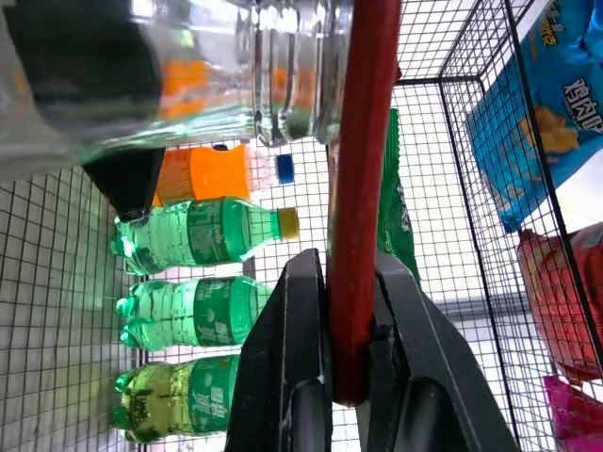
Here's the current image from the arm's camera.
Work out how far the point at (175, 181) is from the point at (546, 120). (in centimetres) 32.0 centimeters
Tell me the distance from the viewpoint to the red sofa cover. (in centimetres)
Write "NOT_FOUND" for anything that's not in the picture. NOT_FOUND
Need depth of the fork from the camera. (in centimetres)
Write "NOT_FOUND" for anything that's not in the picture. NOT_FOUND
